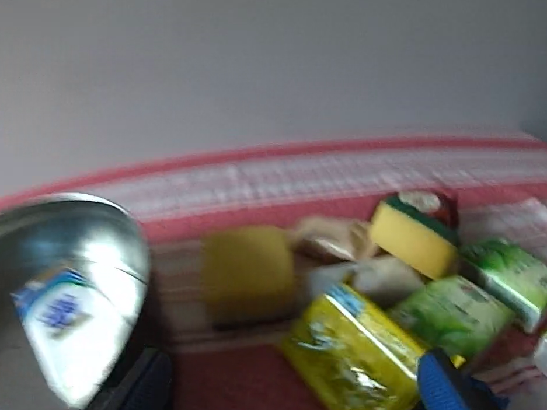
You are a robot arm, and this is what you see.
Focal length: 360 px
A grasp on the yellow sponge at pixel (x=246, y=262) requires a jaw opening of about 5.3 cm.
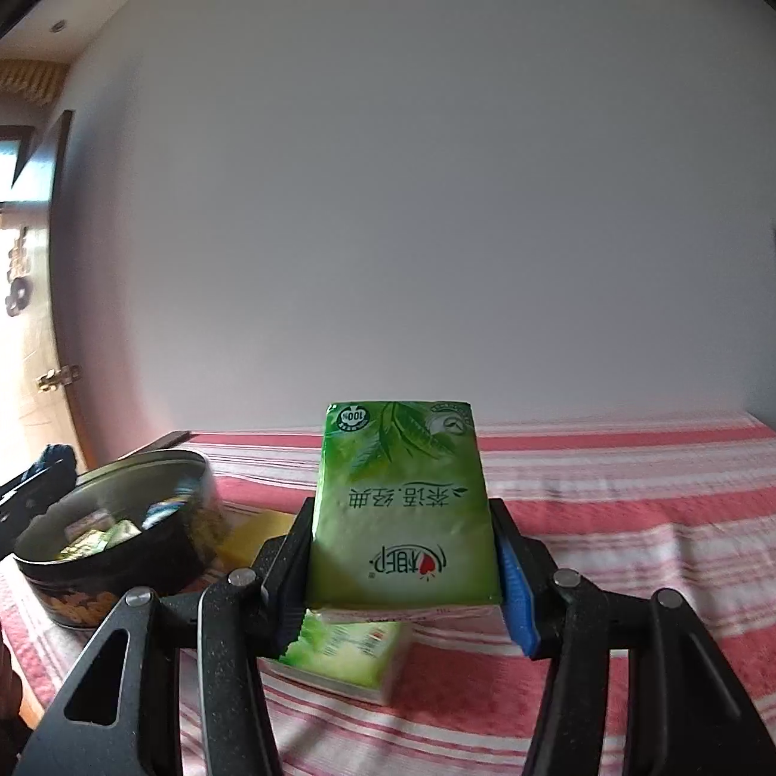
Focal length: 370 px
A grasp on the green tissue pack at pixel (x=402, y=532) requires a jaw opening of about 4.8 cm.
